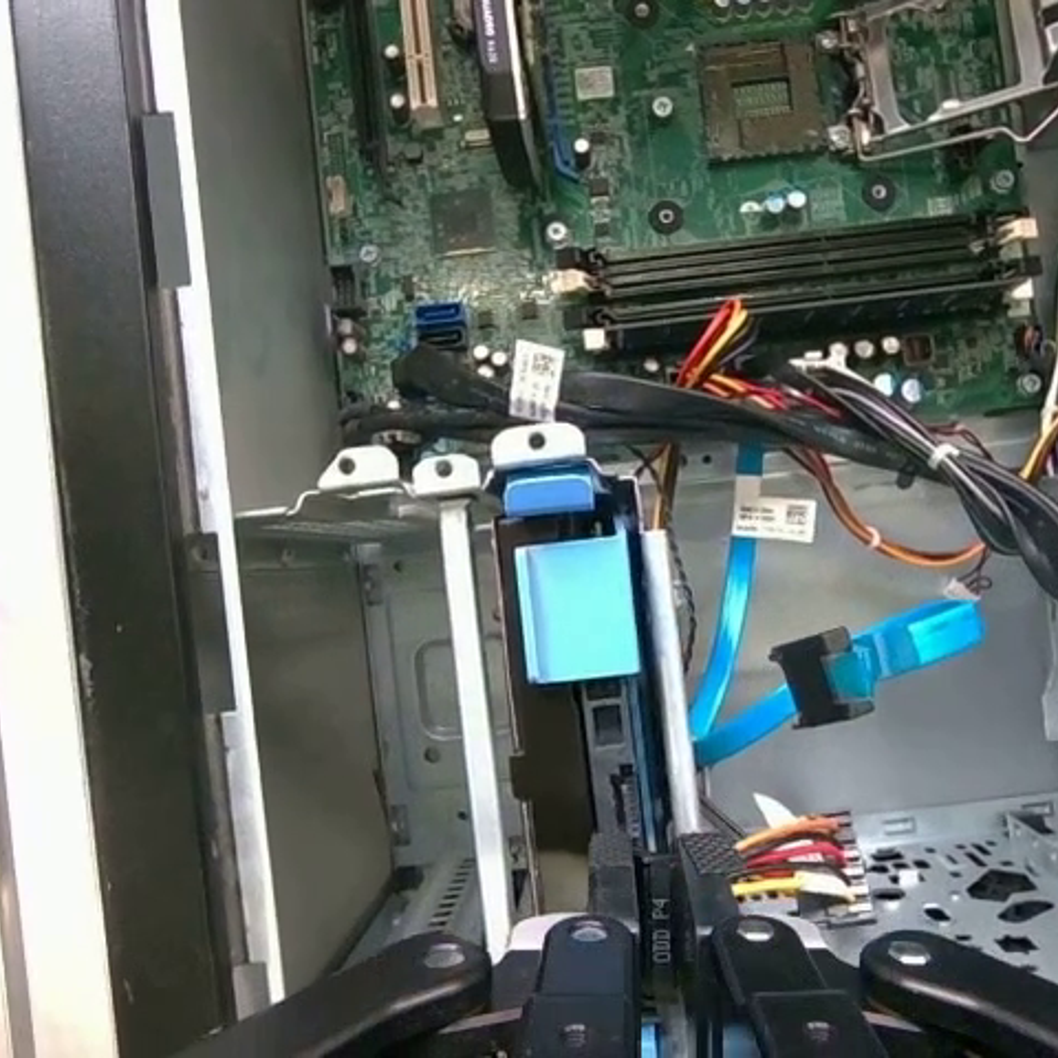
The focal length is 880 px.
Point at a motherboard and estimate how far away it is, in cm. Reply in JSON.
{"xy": [569, 175], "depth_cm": 29.5}
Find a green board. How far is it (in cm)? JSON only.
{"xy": [437, 230], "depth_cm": 30.6}
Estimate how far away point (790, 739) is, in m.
0.319
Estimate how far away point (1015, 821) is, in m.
0.296
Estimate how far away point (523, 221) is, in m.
0.307
